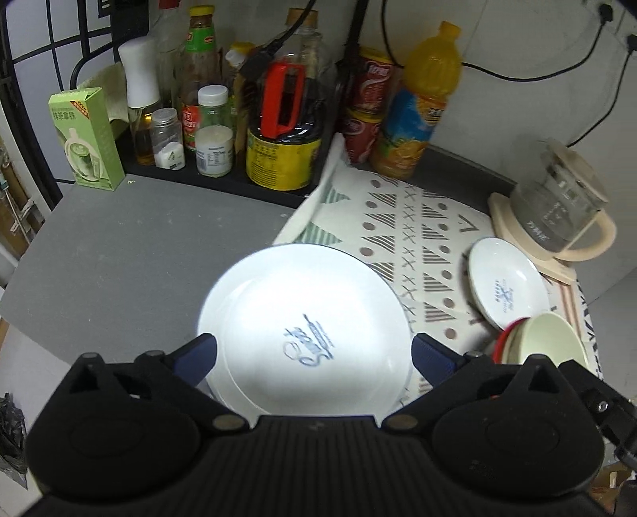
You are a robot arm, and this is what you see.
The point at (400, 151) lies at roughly 42.0 cm from the camera.
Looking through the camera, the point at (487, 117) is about 40.9 cm away.
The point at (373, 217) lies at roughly 41.0 cm from the camera.
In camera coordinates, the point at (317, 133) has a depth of 32.3 cm.
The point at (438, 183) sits 47.7 cm from the camera.
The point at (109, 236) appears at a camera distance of 32.6 cm.
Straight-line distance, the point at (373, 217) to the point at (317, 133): 14.7 cm.
